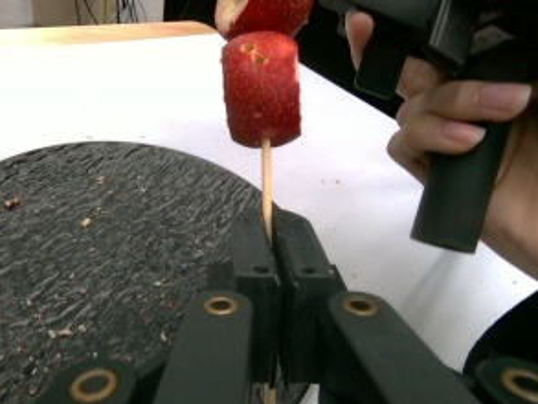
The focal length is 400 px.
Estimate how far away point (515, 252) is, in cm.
15.1
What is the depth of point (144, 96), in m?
0.377
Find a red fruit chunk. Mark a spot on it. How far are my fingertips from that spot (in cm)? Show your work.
Where the fingertips would meet: at (260, 247), depth ~ 11.4 cm
Red fruit chunk: at (278, 22), depth ~ 10.3 cm
Ahead = object depth - fingertip depth = 10.3 - 11.4 = -1.1 cm
Right of the fingertips ~ 0.4 cm
Down from the fingertips ~ -5.9 cm
Distance = sqrt(ahead**2 + right**2 + down**2) = sqrt((-1.1)**2 + 0.4**2 + (-5.9)**2) = 6.0 cm
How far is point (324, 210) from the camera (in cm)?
31.3
